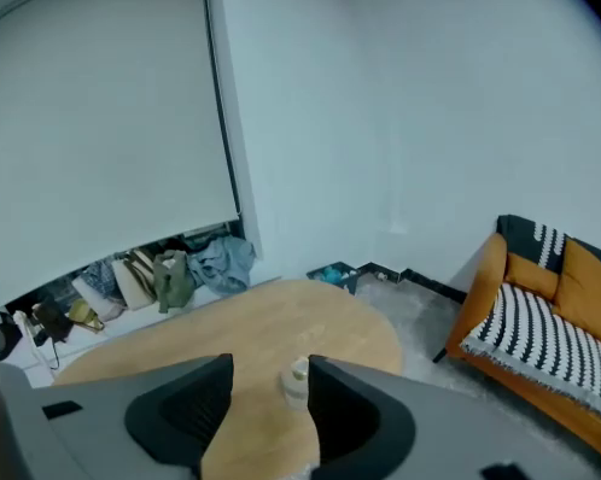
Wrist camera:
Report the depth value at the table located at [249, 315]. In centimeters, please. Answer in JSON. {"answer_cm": 47.4}
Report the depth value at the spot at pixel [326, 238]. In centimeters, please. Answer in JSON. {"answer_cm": 112.9}
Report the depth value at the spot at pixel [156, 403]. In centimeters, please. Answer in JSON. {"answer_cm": 3.4}
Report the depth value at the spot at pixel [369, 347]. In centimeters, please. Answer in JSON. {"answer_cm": 35.2}
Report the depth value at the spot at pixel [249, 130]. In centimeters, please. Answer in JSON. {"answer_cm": 73.7}
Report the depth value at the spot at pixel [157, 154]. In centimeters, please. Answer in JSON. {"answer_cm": 68.9}
